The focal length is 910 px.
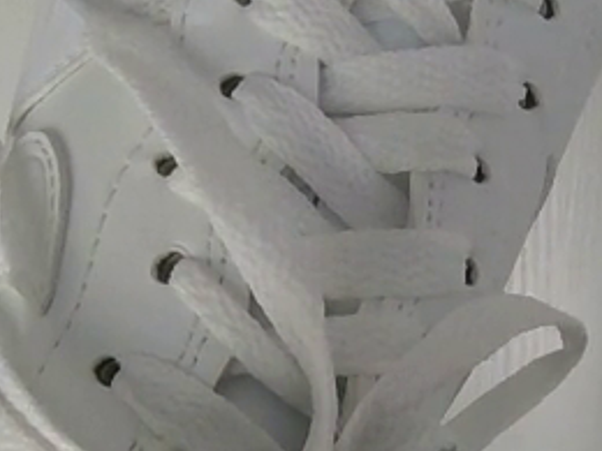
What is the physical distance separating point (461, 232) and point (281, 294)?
29 mm

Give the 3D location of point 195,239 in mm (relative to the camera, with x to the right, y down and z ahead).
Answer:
(-14, 2, 125)

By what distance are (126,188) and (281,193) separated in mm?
22

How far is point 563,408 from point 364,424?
19.5 cm

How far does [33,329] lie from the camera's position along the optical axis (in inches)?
4.93

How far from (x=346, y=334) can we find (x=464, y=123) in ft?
0.125

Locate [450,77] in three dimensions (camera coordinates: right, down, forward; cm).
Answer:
(2.2, -2.2, 13.5)

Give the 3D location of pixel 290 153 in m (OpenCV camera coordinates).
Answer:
(-0.001, -0.010, 0.127)

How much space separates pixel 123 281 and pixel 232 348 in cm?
1.8

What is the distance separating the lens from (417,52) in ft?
0.440

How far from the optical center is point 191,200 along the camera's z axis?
0.409 ft

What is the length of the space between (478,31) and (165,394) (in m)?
0.071

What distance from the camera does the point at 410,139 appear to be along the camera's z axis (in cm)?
13.0

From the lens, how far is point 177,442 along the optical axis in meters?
0.116

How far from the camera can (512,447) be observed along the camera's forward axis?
30.2 cm

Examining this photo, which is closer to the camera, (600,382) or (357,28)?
(357,28)

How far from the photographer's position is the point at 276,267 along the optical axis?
0.117 m

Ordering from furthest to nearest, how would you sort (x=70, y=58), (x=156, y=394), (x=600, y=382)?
1. (x=600, y=382)
2. (x=70, y=58)
3. (x=156, y=394)

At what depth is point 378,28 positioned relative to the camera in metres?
0.137

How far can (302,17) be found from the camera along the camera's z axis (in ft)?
0.440

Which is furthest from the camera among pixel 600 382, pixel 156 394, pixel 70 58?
pixel 600 382

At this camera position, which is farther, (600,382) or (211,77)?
(600,382)

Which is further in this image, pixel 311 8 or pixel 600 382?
pixel 600 382
